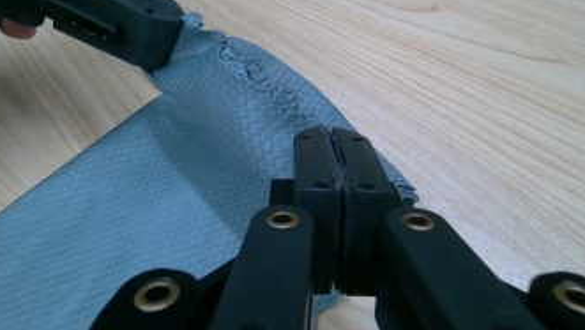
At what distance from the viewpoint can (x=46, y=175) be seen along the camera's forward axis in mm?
170

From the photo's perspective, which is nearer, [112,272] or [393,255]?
[393,255]

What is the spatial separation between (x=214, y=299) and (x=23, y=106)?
18.8 centimetres

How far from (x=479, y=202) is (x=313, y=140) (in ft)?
0.257

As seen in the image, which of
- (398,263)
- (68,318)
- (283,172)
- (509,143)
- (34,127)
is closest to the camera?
(398,263)

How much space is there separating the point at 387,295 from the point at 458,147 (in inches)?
3.82

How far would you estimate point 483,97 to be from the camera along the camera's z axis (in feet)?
0.536

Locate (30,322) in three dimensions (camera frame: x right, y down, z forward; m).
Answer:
(-0.091, 0.054, 0.136)

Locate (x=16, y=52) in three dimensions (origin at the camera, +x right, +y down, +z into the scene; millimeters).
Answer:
(-161, -66, 222)

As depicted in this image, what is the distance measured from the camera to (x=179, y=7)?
0.463ft

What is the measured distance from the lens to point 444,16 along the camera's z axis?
0.637 ft

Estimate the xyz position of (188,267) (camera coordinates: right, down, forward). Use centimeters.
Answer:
(-3.3, 3.2, 12.3)

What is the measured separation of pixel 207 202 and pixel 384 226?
0.082 metres

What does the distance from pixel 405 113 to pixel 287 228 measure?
0.368 ft

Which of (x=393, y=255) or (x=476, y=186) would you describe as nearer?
(x=393, y=255)

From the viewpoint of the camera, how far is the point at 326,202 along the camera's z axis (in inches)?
3.05

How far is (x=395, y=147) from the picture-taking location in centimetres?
15.5

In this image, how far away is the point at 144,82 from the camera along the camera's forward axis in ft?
0.638

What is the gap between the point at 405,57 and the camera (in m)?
0.182

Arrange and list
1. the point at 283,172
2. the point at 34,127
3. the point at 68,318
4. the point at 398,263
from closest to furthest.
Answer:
1. the point at 398,263
2. the point at 283,172
3. the point at 68,318
4. the point at 34,127

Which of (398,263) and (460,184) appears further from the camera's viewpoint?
(460,184)

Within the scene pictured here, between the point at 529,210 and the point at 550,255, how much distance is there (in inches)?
0.63

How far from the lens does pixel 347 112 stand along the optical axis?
168 millimetres
